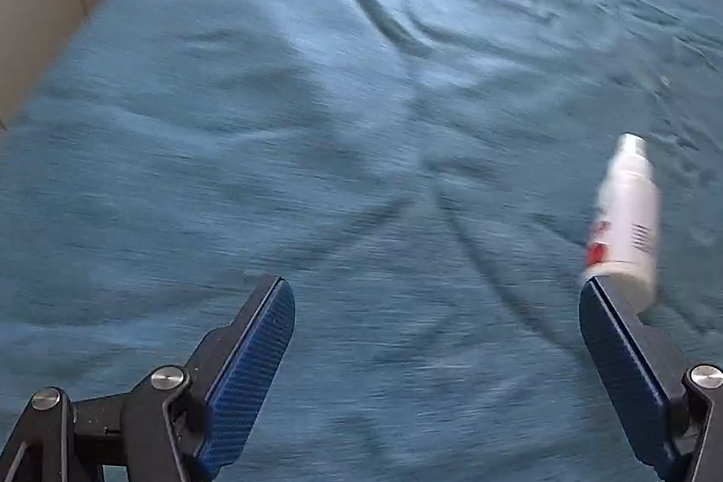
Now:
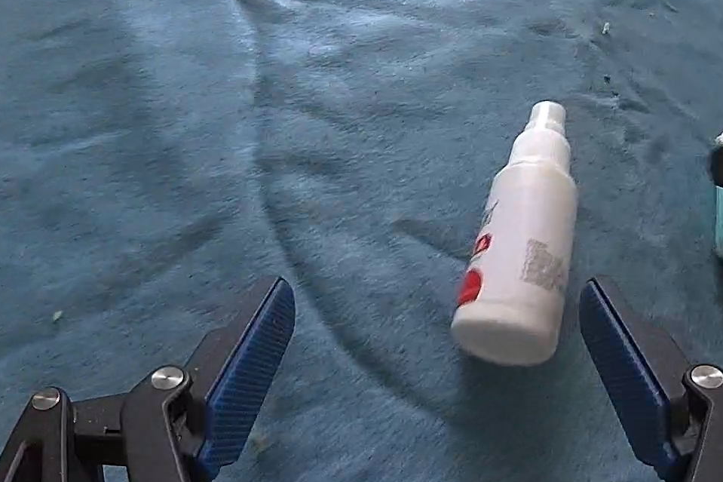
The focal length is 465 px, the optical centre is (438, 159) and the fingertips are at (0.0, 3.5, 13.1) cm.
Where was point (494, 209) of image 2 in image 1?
[608, 205]
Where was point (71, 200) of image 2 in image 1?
[258, 180]
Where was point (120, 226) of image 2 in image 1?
[313, 204]
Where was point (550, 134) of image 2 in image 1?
[638, 158]
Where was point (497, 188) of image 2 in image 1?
[604, 192]
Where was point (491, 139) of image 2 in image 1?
[588, 161]
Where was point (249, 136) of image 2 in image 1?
[416, 143]
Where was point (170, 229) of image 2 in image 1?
[361, 208]
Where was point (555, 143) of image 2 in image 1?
[642, 164]
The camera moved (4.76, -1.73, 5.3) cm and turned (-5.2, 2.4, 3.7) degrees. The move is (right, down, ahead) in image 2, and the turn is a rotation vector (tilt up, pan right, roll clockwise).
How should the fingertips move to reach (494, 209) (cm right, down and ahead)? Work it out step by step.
In image 1: (608, 205)
Lens distortion: too large to triangulate
Estimated depth ≈ 13.7 cm
Right of the camera = (x − centre x) × depth ÷ focal length = (494 − 438) × 13.7 ÷ 465 = 1.6 cm
Down from the camera = (y − centre y) × depth ÷ focal length = (209 − 159) × 13.7 ÷ 465 = 1.5 cm
Offset = (right, down, depth) − fingertips = (1.6, 1.5, 13.7) − (0.0, 3.5, 13.1) = (1.6, -2.0, 0.6) cm
Would closing now pinch that exact spot? maybe
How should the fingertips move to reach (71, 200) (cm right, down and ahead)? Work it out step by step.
In image 1: (258, 180)
Lens distortion: too large to triangulate
Estimated depth ≈ 12.5 cm
Right of the camera ≈ -12.9 cm
Down from the camera ≈ 1.4 cm
Offset = (right, down, depth) − fingertips = (-12.9, 1.4, 12.5) − (0.0, 3.5, 13.1) = (-12.9, -2.1, -0.6) cm
Would closing now pinch that exact spot? no
